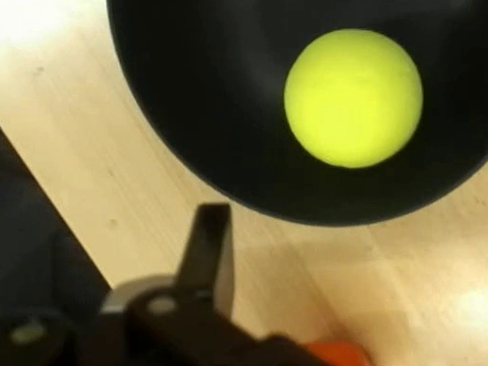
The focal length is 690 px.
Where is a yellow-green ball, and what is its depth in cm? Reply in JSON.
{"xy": [354, 87], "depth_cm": 26.1}
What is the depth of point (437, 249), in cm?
35.2
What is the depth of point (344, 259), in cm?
36.9
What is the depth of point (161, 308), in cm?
11.0
